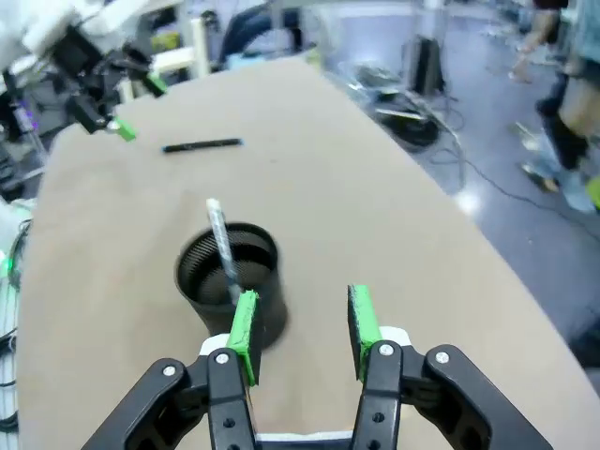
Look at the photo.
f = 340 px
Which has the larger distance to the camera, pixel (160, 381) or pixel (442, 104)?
pixel (442, 104)

